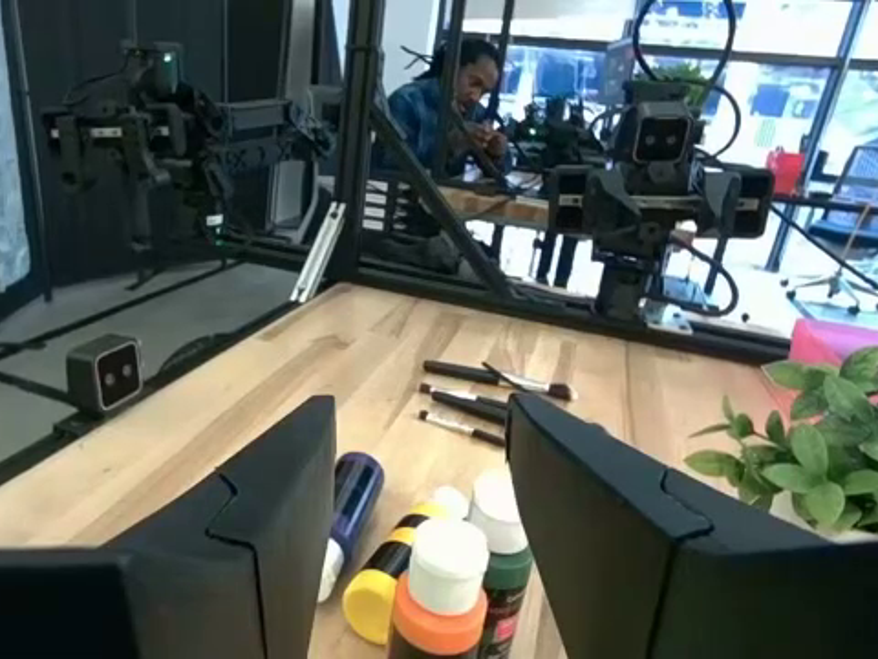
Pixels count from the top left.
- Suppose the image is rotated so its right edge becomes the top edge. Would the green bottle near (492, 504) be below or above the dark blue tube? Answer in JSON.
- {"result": "above"}
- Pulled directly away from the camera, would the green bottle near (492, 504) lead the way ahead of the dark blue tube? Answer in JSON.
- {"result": "no"}
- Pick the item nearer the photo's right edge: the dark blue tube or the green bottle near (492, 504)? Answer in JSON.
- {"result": "the green bottle"}
